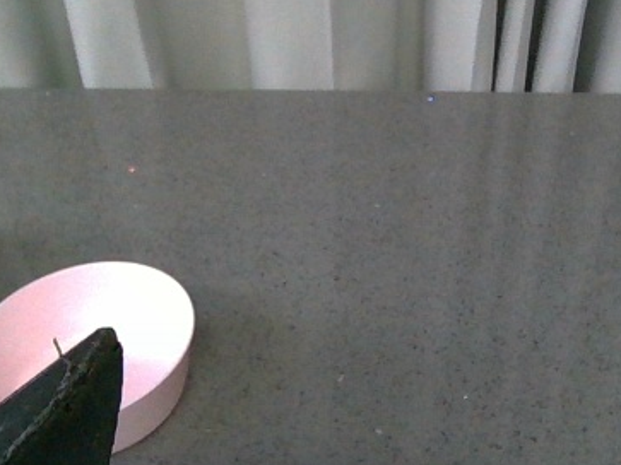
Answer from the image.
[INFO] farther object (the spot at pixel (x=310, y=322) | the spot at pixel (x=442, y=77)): the spot at pixel (x=442, y=77)
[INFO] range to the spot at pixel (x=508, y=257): 47.7 centimeters
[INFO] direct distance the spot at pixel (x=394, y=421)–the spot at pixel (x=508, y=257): 16.7 centimeters
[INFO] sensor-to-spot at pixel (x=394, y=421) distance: 36.9 centimeters
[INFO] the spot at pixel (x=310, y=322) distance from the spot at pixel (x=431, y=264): 10.0 centimeters
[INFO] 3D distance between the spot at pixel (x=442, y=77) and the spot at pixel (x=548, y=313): 33.7 centimeters
